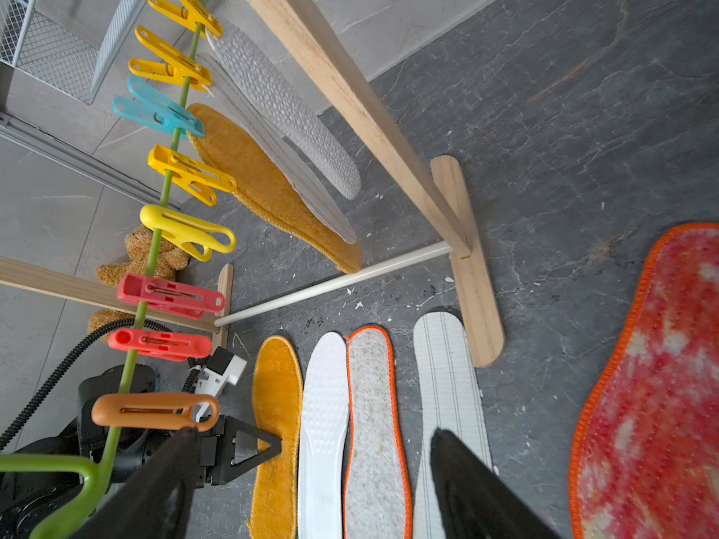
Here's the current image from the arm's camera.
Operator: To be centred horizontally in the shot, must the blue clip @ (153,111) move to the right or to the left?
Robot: right
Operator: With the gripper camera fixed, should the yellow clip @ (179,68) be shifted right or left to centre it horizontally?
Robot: right
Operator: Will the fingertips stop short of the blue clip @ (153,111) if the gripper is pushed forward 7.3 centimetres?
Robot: yes
